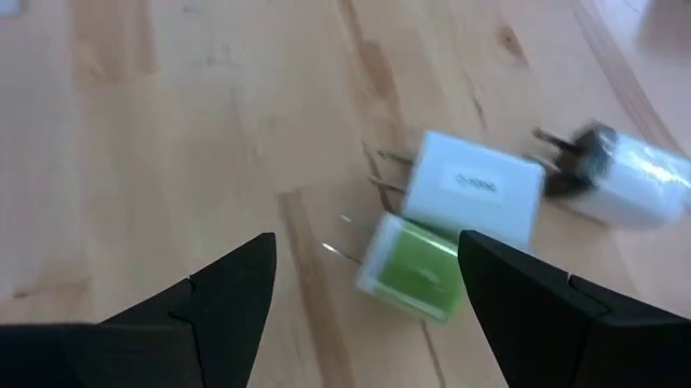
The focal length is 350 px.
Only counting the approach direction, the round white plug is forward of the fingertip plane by 19 millimetres.
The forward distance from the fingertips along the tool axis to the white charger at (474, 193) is 24 millimetres.
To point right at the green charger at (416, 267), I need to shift 14 millimetres right and 10 millimetres down.
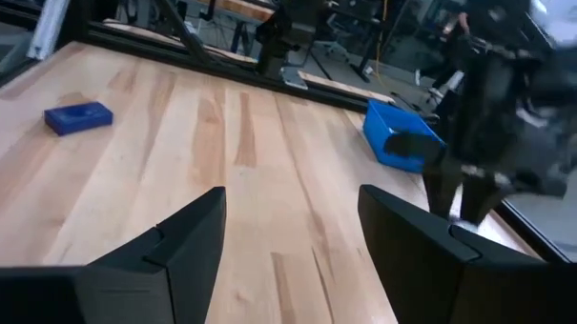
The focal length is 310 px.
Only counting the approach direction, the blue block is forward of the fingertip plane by 241 millimetres.
